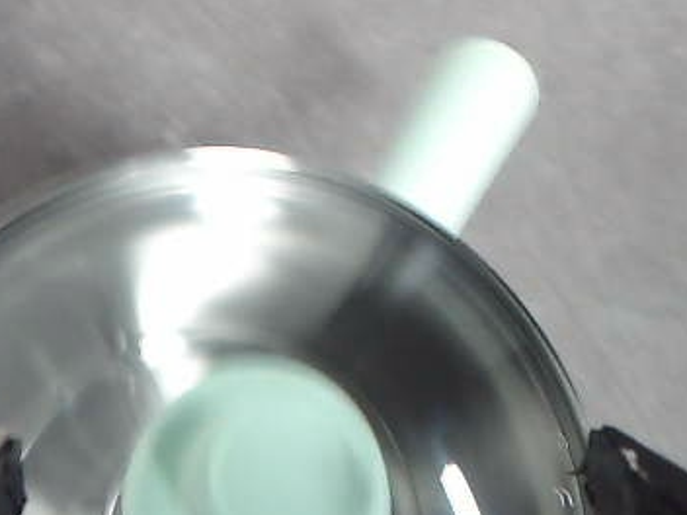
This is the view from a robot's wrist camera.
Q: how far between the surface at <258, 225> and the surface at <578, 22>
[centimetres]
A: I get 28.2 centimetres.
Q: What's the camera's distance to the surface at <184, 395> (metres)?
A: 0.163 metres.
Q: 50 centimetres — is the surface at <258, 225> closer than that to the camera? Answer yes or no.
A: Yes
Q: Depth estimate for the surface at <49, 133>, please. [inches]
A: Somewhere near 13.9 inches.
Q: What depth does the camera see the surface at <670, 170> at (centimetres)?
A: Approximately 42.0 centimetres.
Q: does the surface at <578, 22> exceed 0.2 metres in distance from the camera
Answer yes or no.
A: Yes
